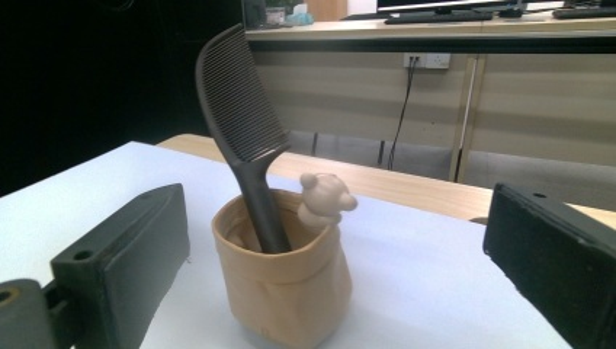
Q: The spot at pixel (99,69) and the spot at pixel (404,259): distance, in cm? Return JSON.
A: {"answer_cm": 137.0}
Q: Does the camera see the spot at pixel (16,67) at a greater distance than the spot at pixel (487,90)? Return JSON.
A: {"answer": false}
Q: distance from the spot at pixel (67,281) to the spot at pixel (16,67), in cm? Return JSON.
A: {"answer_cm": 132.2}
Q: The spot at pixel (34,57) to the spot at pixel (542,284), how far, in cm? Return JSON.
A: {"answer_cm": 140.1}
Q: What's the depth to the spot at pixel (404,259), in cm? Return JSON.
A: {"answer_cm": 25.7}
